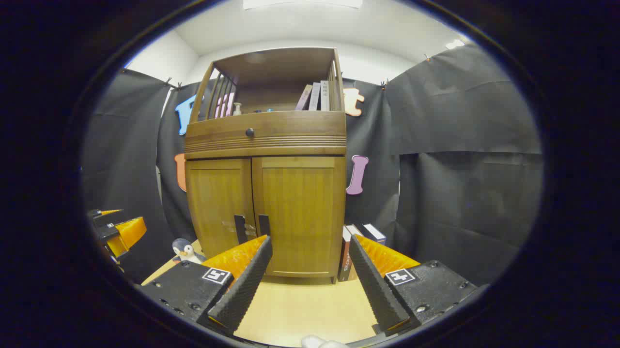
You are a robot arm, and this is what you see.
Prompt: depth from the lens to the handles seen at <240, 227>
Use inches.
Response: 16.6

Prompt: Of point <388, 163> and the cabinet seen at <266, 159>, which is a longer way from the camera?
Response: point <388, 163>

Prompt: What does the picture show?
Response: A wide-angle view of a brown wooden cabinet with two closed doors, a drawer and an open shelf holding books, with black and orange gripper fingers in front and dark curtains around it.

